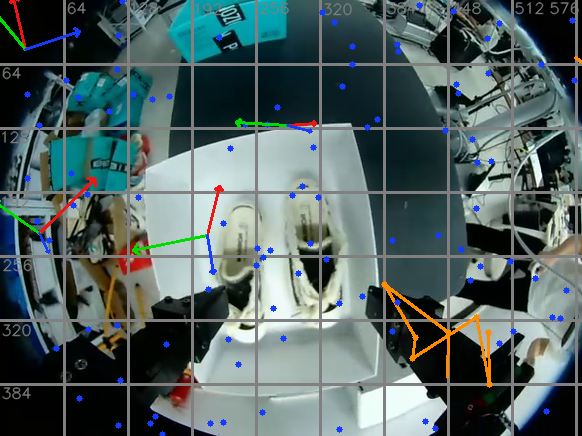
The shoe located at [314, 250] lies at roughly 27.4 cm from the camera.
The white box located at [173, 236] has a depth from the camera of 27.3 cm.
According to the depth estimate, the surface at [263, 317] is 29.9 cm from the camera.
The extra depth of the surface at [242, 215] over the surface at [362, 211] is 8.7 cm.
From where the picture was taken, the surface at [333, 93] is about 35.3 cm away.
